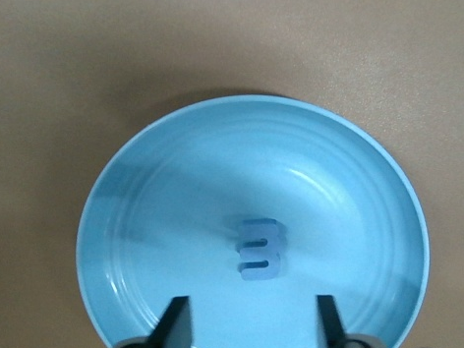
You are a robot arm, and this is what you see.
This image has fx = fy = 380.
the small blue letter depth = 22.4 centimetres
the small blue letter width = 2.9 centimetres
